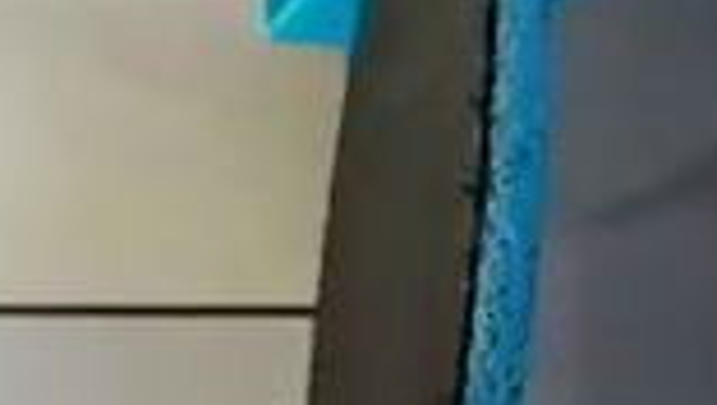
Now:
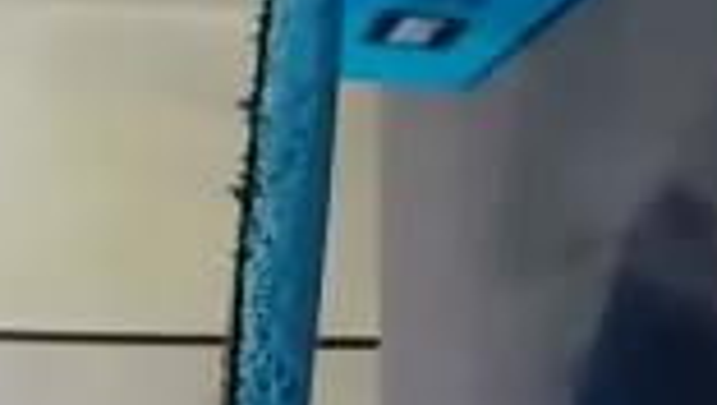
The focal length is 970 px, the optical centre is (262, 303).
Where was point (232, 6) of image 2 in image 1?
out of view
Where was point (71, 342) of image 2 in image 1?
[13, 316]
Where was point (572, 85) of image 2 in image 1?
[585, 57]
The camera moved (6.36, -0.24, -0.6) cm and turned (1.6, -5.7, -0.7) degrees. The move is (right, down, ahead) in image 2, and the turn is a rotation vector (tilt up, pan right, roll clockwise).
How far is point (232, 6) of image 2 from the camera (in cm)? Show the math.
In image 1: out of view, so can't triangulate
Depth ≈ 181.8 cm
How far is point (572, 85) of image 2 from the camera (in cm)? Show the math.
In image 1: (585, 57)
Lens distortion: too large to triangulate
Depth ≈ 50.0 cm
